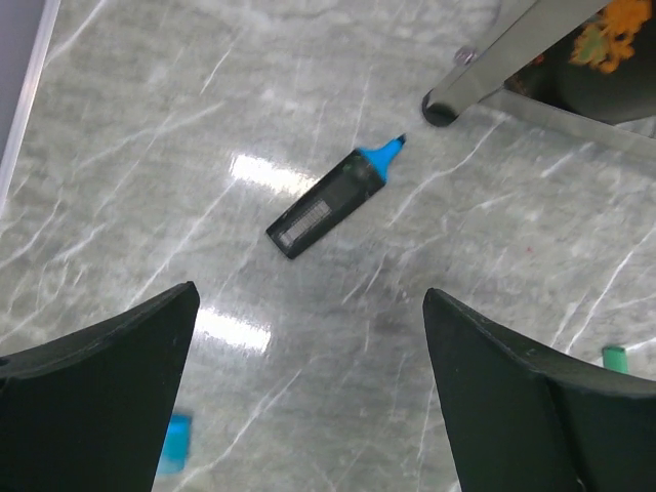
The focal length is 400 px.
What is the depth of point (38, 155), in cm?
23.8
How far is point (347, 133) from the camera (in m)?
0.246
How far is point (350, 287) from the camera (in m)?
0.251
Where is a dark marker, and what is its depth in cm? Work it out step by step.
Position in the image: (359, 176)
Edge pixels: (278, 247), (404, 136)
Size in pixels = √((404 − 278)² + (247 − 136)²) = 168 px
True size ≈ 10.0 cm
Distance from the camera = focal length × true size ÷ size in pixels = 400 × 10.0 ÷ 168 = 23.8 cm
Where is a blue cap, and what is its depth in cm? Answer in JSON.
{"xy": [381, 156], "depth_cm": 23.4}
